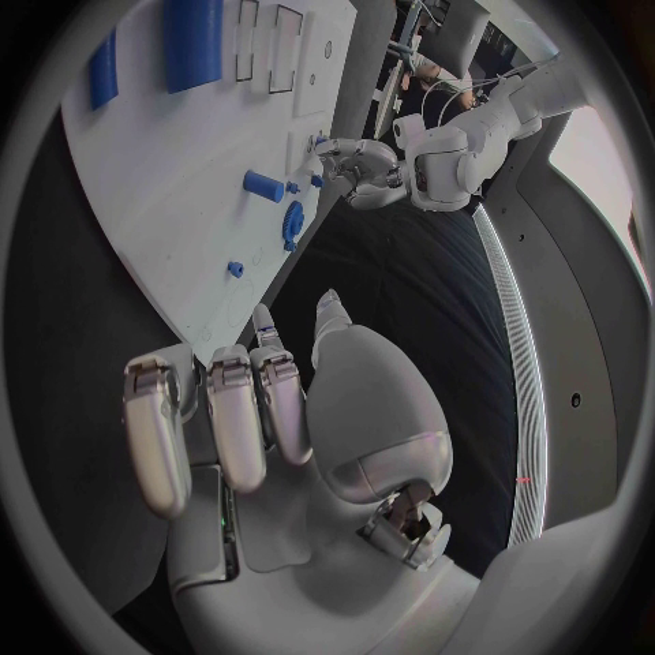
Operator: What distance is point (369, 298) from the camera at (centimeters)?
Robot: 86.8 centimeters
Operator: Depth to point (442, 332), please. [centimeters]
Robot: 89.8 centimeters
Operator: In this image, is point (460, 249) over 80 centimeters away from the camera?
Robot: Yes
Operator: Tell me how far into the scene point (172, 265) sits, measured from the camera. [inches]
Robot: 4.1 inches
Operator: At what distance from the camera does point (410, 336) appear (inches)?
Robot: 33.0 inches
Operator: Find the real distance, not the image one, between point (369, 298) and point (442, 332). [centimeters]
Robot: 46.9 centimeters
